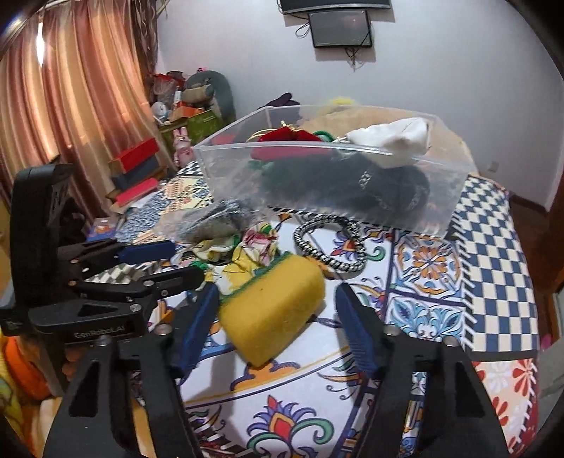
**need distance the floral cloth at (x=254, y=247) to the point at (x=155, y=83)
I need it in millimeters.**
2189 mm

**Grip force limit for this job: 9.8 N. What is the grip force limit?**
9.8 N

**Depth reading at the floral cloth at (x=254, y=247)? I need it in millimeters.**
159 mm

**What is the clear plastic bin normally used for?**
It is used for storing and carrying loose items.

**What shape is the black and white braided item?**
A ring or loop

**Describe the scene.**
A table with a colorful floral and checkered covering holds a clear plastic bin full of items, with a braided ring and a faceted yellow-orange object in front of it. Black gripper parts reach in from the left and bottom edges. Behind the table are striped curtains, a pile of assorted things and a pale wall.

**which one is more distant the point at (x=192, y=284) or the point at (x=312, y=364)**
the point at (x=192, y=284)

